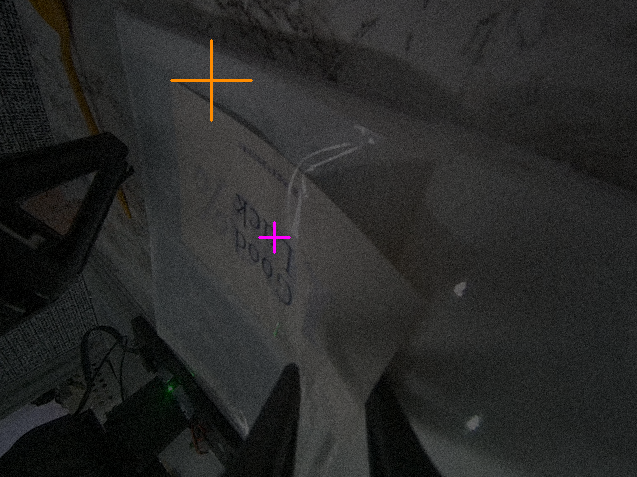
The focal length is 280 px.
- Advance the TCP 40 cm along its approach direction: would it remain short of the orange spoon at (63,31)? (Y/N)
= N
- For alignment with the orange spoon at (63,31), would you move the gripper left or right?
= left
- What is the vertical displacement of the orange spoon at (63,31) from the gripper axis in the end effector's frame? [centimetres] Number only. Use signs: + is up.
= +11.5
